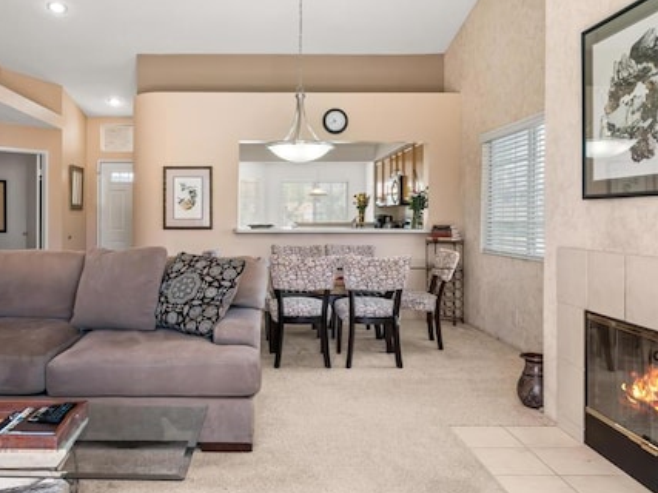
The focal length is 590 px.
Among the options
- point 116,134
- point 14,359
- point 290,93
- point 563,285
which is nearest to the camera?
point 14,359

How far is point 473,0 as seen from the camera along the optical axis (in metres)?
5.86

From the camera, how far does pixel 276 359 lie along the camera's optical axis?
4331 millimetres

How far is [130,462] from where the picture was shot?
177 centimetres

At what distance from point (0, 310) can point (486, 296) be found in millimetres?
4254

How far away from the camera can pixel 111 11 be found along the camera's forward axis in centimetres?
555

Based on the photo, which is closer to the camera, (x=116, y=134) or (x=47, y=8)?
(x=47, y=8)

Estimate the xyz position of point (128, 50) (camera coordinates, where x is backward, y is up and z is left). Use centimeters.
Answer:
(-640, 225, 229)

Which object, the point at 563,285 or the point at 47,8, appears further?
the point at 47,8

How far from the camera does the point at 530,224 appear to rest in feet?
16.6

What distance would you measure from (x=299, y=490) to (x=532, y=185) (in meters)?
3.54

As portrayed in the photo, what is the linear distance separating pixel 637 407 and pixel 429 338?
2.74 m

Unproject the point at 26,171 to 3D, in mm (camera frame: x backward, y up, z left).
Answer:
(-8146, 1094, 4439)

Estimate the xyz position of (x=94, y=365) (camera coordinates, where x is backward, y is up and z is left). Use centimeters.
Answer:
(-261, -55, 107)

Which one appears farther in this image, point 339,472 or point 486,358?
point 486,358

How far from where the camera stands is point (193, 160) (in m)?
6.30

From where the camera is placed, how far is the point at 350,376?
4118 mm

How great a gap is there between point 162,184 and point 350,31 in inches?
104

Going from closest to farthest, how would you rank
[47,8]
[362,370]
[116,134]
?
[362,370]
[47,8]
[116,134]

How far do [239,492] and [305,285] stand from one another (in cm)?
207

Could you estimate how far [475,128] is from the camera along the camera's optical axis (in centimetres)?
612

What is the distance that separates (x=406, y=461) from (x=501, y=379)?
166 centimetres

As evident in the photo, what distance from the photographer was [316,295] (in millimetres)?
4827
